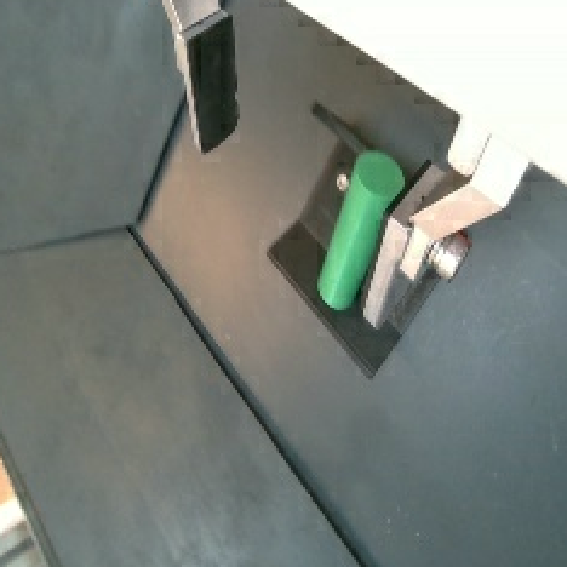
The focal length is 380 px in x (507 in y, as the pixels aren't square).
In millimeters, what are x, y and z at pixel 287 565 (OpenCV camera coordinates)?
(3, 192, 342)

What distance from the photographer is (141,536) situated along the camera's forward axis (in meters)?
0.34

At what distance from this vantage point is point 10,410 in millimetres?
376

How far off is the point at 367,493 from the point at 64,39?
439mm

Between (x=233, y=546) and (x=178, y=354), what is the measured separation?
0.15 metres

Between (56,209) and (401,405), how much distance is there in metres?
0.41

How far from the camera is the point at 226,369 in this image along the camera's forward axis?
1.353 feet

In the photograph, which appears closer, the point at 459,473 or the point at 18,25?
the point at 459,473

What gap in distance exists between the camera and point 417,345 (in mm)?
316

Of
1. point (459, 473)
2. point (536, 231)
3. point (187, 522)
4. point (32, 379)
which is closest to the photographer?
point (536, 231)

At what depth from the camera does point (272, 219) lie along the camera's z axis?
371 mm

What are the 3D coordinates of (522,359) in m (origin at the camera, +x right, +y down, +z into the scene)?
(0.176, 0.042, 0.282)

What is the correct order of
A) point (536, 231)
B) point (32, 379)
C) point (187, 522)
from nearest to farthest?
point (536, 231) → point (187, 522) → point (32, 379)

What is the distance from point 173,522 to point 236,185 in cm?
25.2

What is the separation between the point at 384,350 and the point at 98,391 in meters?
0.29

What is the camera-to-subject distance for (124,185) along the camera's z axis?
1.420 feet

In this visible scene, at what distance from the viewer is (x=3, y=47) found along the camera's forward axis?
1.179ft

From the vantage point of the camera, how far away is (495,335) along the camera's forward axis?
0.29 meters

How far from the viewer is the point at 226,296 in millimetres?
404

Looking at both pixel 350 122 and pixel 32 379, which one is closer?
pixel 350 122

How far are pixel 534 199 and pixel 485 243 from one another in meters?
0.04

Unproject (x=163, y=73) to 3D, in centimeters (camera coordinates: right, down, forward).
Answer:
(-12.6, -16.5, 39.0)

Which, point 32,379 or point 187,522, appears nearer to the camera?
point 187,522
